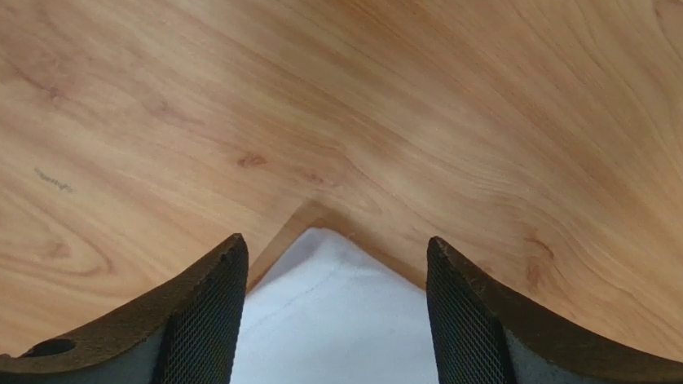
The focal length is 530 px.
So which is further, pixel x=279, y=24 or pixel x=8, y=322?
pixel x=8, y=322
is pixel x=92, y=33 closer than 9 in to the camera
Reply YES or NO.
YES
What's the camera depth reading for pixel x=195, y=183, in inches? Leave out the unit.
7.0
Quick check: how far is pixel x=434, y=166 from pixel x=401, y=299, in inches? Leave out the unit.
2.2
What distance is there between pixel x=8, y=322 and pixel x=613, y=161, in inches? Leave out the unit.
9.0
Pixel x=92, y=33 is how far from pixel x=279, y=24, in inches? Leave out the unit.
2.2
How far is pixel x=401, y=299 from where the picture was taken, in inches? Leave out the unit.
8.1
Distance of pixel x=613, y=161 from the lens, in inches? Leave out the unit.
7.3
